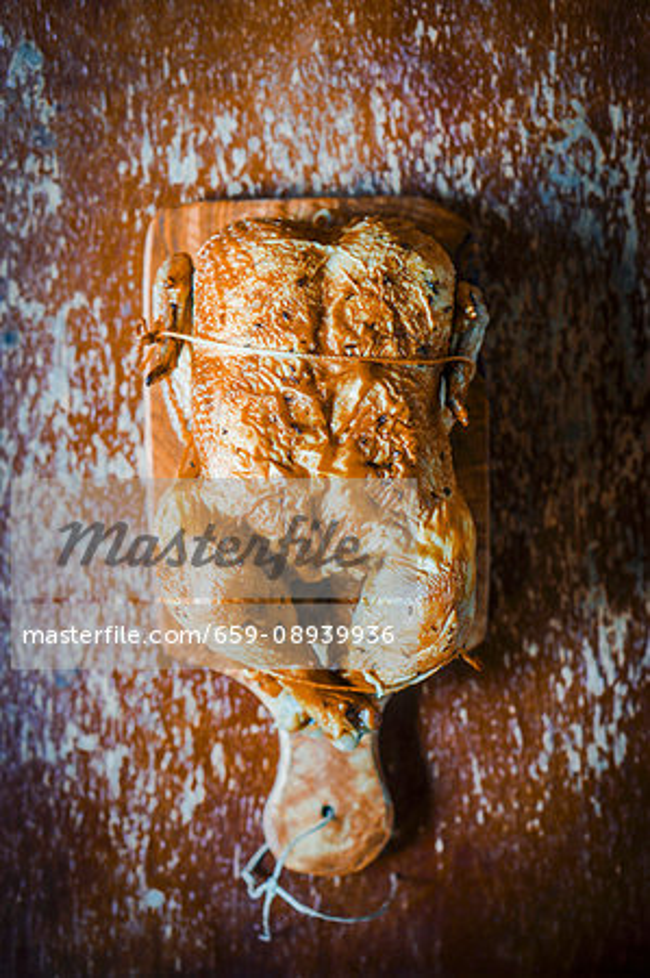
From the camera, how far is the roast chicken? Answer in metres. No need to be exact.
0.46
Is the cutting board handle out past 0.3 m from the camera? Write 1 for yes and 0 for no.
1
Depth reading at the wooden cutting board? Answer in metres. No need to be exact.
0.55
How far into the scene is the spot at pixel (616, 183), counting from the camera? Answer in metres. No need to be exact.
0.57
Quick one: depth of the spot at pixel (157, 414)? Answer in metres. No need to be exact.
0.55
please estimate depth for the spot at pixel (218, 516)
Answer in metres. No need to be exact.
0.46
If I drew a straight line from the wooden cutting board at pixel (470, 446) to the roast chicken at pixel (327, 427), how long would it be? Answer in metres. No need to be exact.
0.12
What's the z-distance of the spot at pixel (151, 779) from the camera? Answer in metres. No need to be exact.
0.58
